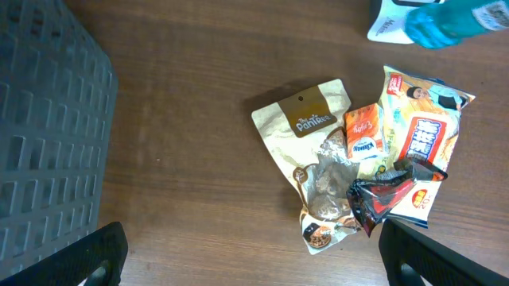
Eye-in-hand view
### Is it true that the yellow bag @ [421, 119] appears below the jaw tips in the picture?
No

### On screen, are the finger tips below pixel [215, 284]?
No

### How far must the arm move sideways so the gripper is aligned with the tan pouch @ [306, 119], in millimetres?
Right 74 millimetres

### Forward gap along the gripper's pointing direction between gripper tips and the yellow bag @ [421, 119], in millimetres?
263 millimetres

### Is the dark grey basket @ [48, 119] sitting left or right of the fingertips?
Left

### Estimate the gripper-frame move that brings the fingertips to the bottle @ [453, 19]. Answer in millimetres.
Right 211 millimetres / up 71 millimetres / forward 232 millimetres

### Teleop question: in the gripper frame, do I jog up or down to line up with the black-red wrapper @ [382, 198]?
Down

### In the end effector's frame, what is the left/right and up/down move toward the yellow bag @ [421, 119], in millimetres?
Right 230 millimetres / down 54 millimetres

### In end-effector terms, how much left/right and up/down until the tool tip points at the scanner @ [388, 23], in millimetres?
Right 198 millimetres / up 65 millimetres

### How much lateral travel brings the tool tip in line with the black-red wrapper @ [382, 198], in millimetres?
Right 170 millimetres

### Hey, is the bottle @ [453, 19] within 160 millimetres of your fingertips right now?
No

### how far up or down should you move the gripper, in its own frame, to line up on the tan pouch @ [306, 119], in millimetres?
Down 60 millimetres

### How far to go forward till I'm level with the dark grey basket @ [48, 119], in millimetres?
158 millimetres

